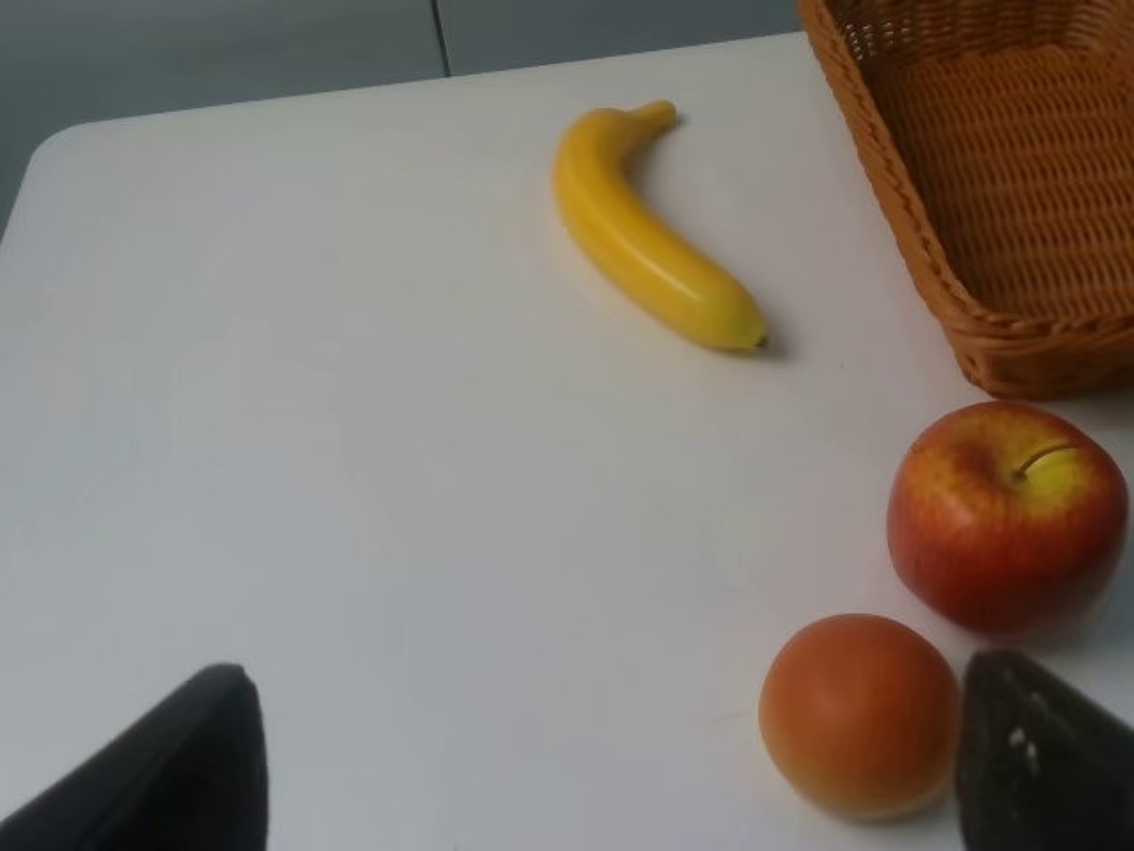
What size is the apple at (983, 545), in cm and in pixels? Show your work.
True span: about 8.1 cm
Edges: (939, 613), (1065, 422)
Span in the image = sqrt((1065 - 939)^2 + (613 - 422)^2) = 229 px
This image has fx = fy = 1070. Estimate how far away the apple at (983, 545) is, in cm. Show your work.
Distance from the camera = focal length * true span / span in the image = 1070 * 8.1 / 229 = 37.8 cm
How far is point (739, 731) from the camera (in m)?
0.39
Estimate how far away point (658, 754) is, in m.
0.39
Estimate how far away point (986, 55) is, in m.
0.60
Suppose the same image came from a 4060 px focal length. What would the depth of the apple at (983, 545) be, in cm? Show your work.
Distance from the camera = focal length * true span / span in the image = 4060 * 8.1 / 229 = 143.6 cm
